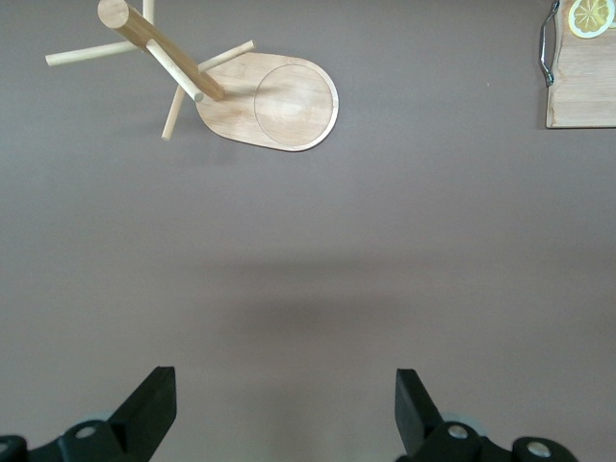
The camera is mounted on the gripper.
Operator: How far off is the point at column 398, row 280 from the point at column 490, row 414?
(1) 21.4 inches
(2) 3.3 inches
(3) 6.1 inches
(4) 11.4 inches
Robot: (4) 11.4 inches
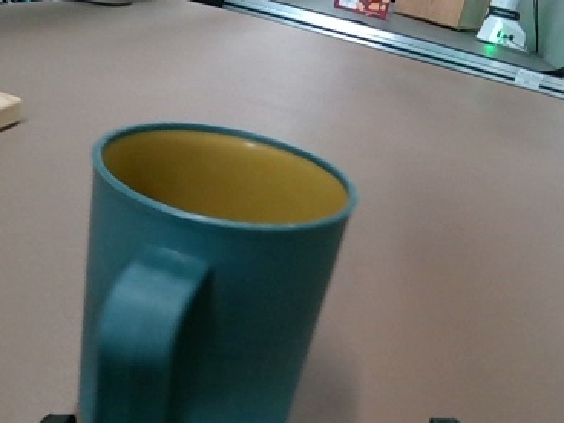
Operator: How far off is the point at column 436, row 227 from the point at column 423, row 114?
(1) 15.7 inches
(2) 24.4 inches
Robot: (1) 15.7 inches
